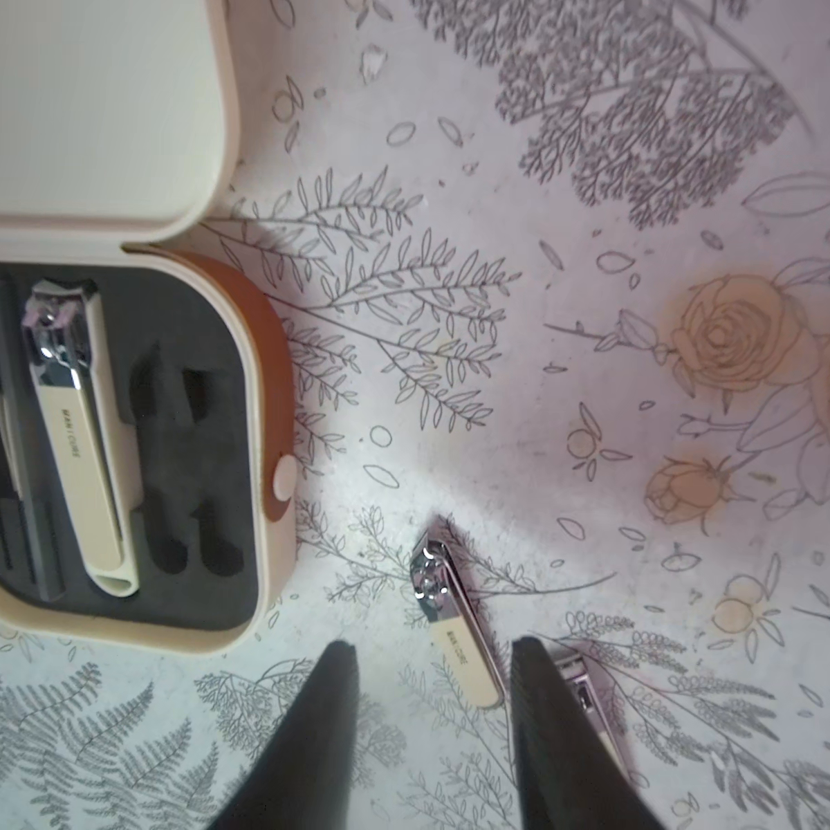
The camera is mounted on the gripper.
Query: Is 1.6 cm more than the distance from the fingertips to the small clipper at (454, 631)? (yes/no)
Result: no
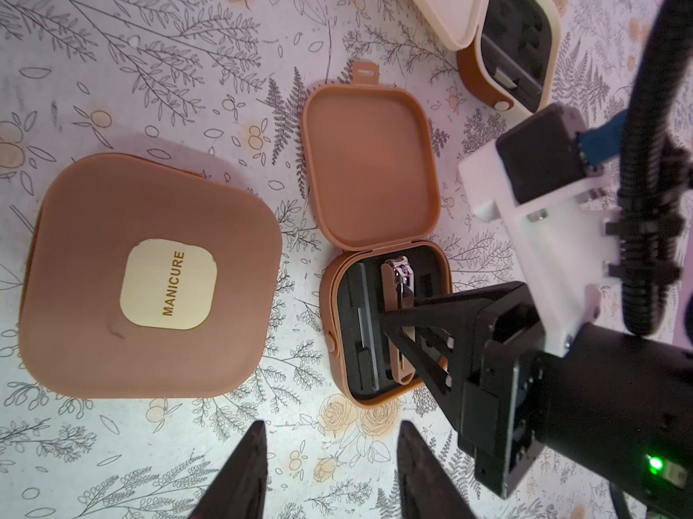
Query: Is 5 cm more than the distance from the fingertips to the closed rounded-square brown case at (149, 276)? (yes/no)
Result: no
